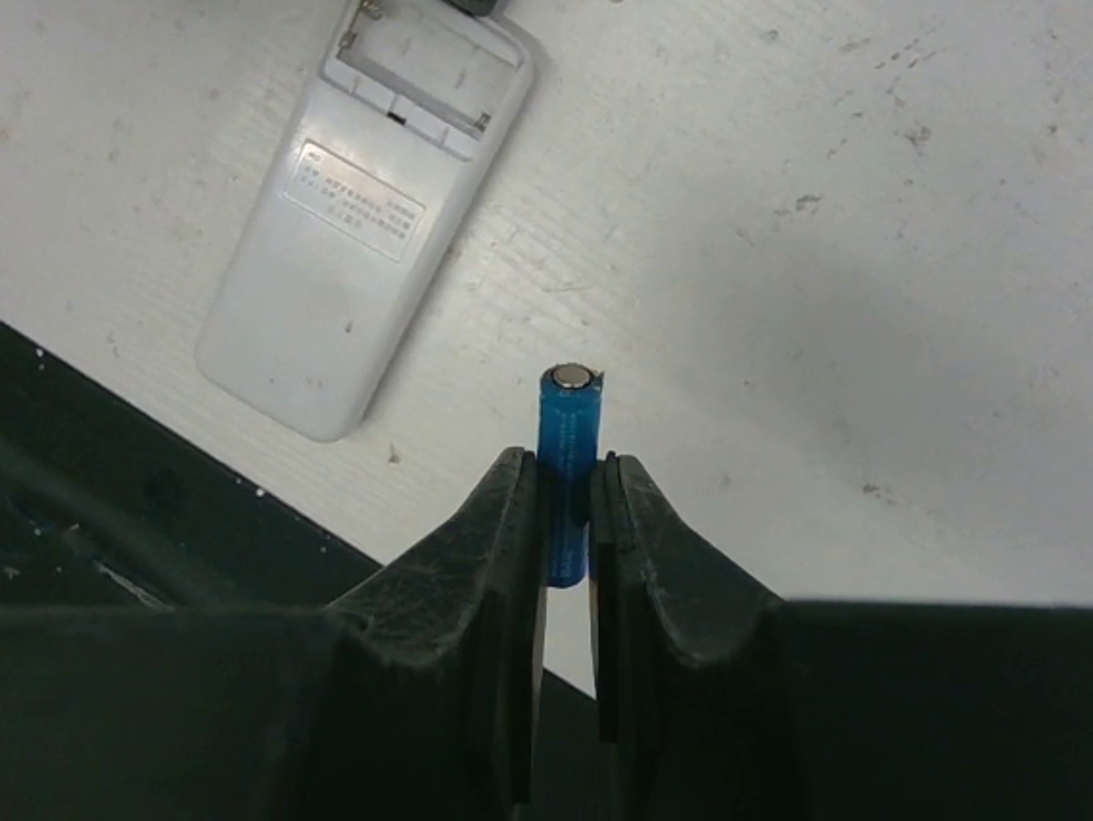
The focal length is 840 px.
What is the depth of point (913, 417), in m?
0.248
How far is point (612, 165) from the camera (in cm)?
23.8
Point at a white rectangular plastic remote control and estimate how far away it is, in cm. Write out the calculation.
Pixel: (424, 77)
Edges: (274, 163), (444, 251)
Size in pixels = √((444 - 274)² + (251 - 163)²) = 191 px
Real size ≈ 5.4 cm
Distance from the camera = focal length · real size / size in pixels = 840 · 5.4 / 191 = 23.7 cm
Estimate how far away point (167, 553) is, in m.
0.294
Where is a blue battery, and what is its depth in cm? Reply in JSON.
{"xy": [570, 384], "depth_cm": 13.4}
